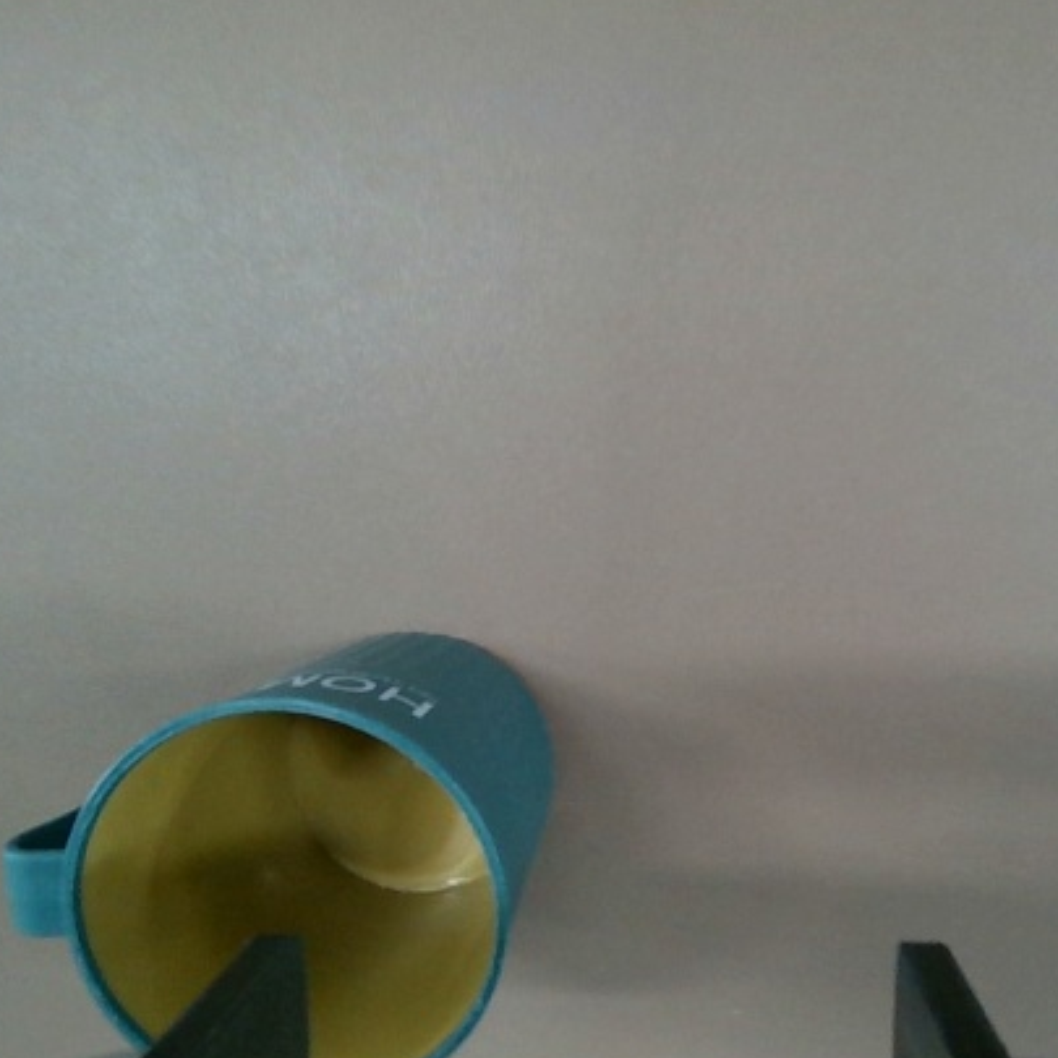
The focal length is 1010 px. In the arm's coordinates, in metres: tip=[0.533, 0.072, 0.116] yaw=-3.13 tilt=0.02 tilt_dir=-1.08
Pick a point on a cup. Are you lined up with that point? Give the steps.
Cup: at (353, 808)
Spot straight below the gripper: (640, 769)
Gap right in the picture: about -0.081 m
Gap up in the picture: about -0.010 m
Picture right, in the arm's axes = (cos(yaw), sin(yaw)) = (cos(-3.13), sin(-3.13)) = (-1.000, -0.012)
Picture up, in the arm's axes = (-sin(yaw), cos(yaw)) = (0.012, -1.000)
Move = gap right * picture right + gap up * picture up = -0.081 * (-1.000, -0.012) + (-0.010) * (0.012, -1.000) = (0.081, 0.011) m
New position = tip + move = (0.533, 0.072) + (0.081, 0.011) = (0.614, 0.083) m
Length of the move = sqrt(0.081^2 + 0.011^2) = 0.082 m
Lined up (within 0.02 m)? 0.082 >= 0.02, so no
